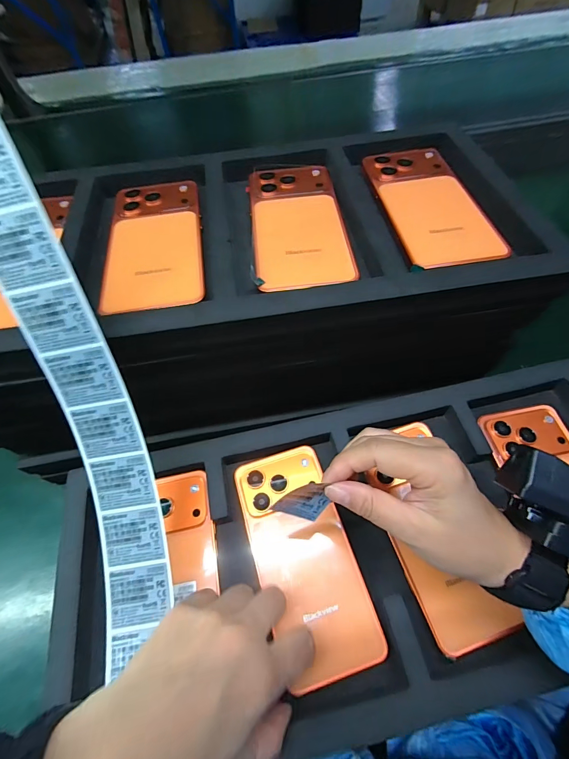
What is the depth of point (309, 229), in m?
0.282
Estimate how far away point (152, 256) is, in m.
0.275
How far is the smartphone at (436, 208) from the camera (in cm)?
29.1
